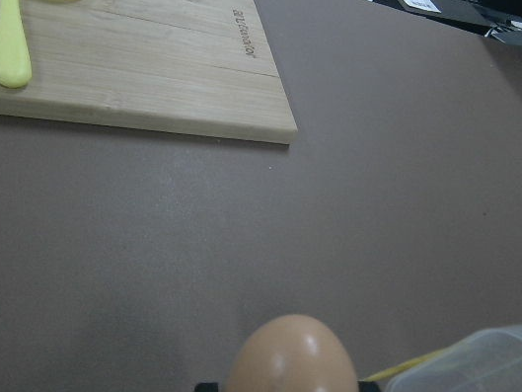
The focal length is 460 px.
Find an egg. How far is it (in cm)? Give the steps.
Location: (294, 355)
Edges: (238, 353), (347, 353)
Size in pixels = 347 - 238 = 109 px
Physical size ≈ 3.8 cm
Depth = focal length * physical size / size in pixels = 460 * 3.8 / 109 = 16.0 cm
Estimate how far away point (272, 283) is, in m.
0.28
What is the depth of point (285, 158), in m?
0.36
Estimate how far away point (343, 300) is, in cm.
29.7
